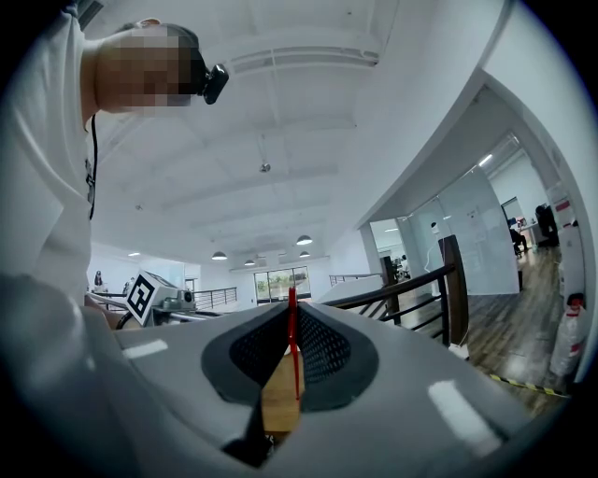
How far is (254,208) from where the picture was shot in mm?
4645

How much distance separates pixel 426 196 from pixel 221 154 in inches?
198.44

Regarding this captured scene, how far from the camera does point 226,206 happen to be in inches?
165.27

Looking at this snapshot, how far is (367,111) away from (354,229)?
273.2 cm

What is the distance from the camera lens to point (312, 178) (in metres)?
3.689

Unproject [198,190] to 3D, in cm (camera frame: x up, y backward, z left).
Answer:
(118.7, -327.9, 266.5)

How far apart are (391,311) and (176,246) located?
6.848 meters

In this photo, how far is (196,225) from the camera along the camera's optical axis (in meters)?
4.871

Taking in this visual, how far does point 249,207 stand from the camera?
452.2 cm

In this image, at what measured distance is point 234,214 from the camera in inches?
184.88

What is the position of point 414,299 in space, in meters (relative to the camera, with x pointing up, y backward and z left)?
(-1.753, -2.964, -3.182)

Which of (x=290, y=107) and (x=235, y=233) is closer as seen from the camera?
(x=290, y=107)

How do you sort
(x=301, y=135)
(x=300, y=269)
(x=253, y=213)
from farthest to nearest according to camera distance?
(x=300, y=269)
(x=253, y=213)
(x=301, y=135)

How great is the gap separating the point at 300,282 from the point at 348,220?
4216 mm

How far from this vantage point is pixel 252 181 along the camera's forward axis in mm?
3461

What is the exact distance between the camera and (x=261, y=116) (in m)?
1.918

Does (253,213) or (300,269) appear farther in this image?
(300,269)
